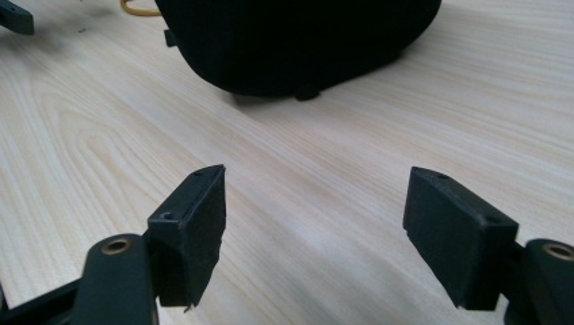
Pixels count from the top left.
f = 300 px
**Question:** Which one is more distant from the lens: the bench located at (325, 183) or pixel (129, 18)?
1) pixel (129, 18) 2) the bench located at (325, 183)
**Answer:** 1

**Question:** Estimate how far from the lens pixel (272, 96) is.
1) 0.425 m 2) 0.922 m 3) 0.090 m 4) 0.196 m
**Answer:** 4

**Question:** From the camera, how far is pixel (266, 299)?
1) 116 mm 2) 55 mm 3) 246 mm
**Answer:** 1

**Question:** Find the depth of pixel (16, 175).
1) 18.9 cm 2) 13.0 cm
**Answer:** 1

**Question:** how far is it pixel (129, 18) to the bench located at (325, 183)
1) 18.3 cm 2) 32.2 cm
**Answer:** 2

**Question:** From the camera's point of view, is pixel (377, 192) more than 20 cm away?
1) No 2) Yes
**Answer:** 1

